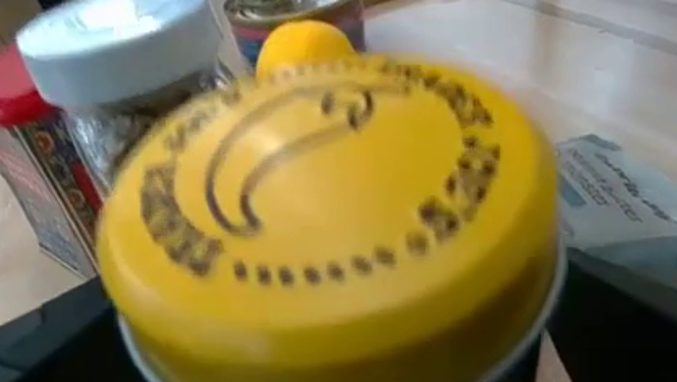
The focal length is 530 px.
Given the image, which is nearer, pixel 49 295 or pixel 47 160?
pixel 47 160

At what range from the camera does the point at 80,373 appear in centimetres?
6.3

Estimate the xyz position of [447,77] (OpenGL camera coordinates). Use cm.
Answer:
(1.3, 1.3, -6.2)

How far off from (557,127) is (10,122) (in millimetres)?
216

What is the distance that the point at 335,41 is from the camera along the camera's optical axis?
0.821 ft

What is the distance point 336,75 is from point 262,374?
1.45 inches

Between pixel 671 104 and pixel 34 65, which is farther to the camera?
pixel 671 104

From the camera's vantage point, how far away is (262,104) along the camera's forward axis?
0.213 ft

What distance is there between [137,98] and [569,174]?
137 millimetres

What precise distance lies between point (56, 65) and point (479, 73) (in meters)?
0.23

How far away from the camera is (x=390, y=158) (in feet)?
0.18

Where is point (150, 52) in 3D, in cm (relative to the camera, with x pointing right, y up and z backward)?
(-4.0, 2.9, -10.7)

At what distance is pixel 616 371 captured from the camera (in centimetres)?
8.4

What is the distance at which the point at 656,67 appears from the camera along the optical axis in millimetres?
264

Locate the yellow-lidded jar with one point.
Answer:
(330, 249)

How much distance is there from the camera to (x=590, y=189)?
0.17 metres

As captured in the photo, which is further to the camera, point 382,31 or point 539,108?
point 382,31

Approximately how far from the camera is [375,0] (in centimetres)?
39.8
